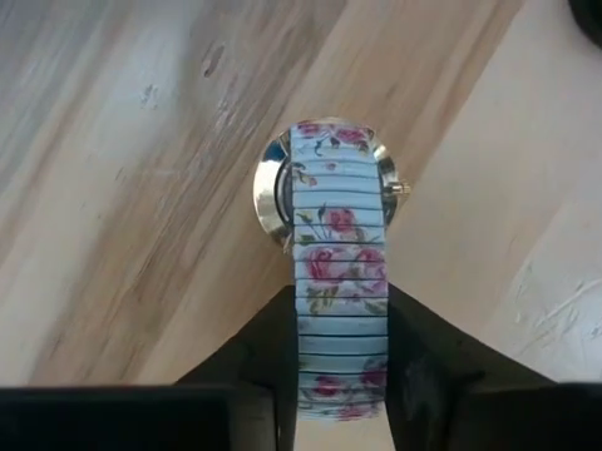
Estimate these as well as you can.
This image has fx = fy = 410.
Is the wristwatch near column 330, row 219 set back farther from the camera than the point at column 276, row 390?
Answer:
Yes
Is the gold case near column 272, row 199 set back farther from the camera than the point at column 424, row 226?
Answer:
No
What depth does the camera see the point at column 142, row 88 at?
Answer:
~11.1 centimetres
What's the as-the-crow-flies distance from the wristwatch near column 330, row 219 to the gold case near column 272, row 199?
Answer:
~1.9 centimetres
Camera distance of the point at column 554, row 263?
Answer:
~13.1 centimetres
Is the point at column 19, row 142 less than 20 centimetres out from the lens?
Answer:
Yes
